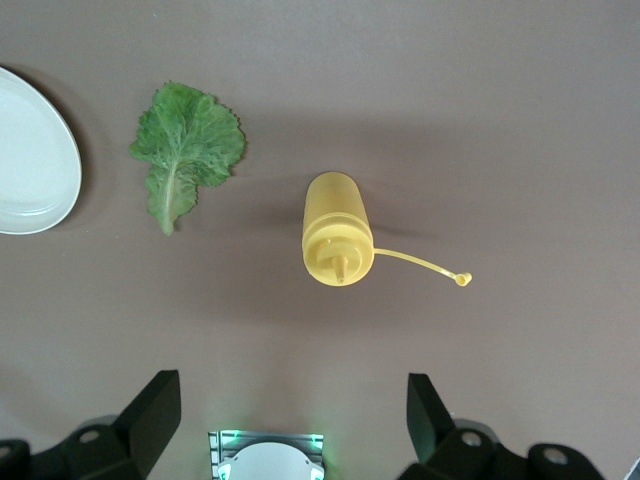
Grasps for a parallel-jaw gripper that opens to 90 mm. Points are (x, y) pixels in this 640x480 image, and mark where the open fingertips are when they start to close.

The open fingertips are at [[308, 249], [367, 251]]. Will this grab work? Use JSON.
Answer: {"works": false, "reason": "slips"}

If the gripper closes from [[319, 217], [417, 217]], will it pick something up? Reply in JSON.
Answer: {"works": false, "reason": "finger_hits_object"}

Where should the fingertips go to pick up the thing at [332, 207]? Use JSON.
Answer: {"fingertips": [[292, 253], [384, 244]]}

